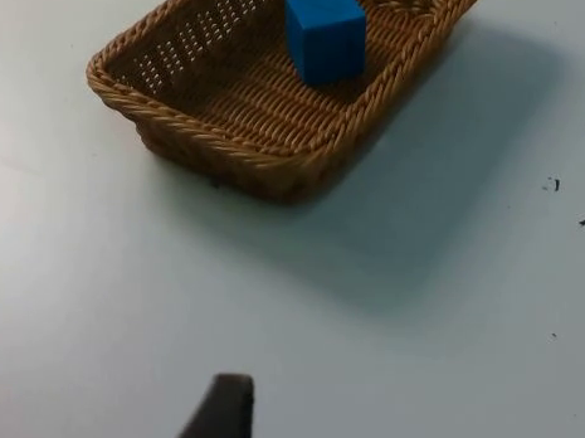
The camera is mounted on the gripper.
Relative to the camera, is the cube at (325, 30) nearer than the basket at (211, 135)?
No.
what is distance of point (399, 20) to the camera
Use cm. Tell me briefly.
Looking through the camera, point (399, 20) is about 64.5 cm away.
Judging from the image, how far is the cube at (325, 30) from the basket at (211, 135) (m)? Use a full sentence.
The actual distance between the cube at (325, 30) and the basket at (211, 135) is close to 0.137 m.
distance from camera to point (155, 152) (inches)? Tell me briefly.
The camera sees point (155, 152) at a depth of 21.9 in.
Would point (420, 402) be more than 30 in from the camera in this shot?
No.
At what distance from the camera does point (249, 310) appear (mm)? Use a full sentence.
Seen from the camera, point (249, 310) lies at a depth of 464 mm.
